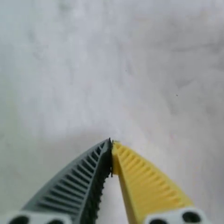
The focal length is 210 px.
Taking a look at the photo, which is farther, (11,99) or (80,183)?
(11,99)

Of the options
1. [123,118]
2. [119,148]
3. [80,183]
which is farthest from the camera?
[123,118]

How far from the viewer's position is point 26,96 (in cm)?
15.9

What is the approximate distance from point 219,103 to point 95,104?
0.086 metres

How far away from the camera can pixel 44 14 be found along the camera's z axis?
6.59 inches

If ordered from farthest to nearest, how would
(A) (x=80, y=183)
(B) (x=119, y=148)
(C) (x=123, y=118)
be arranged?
(C) (x=123, y=118) > (B) (x=119, y=148) > (A) (x=80, y=183)

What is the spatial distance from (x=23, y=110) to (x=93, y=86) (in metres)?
0.054

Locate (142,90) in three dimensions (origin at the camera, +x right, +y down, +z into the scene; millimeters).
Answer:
(22, -16, 148)

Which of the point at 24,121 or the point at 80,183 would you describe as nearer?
the point at 80,183

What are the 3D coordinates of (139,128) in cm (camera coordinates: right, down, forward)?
(1.9, 1.1, 14.4)

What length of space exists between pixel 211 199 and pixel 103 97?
9.8 cm

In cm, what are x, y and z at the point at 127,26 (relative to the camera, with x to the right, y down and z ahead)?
(1.2, -6.4, 15.7)

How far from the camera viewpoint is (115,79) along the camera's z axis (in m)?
0.152

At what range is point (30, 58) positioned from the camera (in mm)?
163

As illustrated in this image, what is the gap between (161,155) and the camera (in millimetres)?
140

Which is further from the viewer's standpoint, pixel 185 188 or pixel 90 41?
pixel 90 41

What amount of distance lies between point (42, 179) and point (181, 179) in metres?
0.093

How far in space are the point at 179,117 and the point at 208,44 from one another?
5.6 centimetres

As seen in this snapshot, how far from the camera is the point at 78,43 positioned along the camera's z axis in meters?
0.160

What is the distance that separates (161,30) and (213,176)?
0.108m

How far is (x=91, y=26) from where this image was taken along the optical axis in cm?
16.1

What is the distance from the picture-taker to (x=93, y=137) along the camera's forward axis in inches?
5.80

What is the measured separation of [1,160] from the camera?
0.503ft
